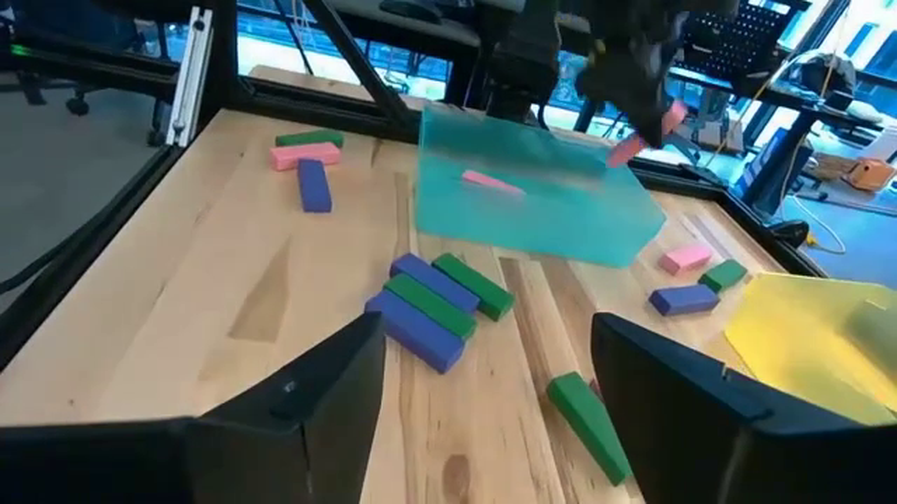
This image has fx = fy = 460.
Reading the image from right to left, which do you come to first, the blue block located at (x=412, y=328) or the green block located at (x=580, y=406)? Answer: The green block
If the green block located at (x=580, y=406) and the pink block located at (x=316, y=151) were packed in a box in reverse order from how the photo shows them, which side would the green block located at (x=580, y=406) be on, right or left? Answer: Left
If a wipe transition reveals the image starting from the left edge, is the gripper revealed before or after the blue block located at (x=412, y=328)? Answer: After
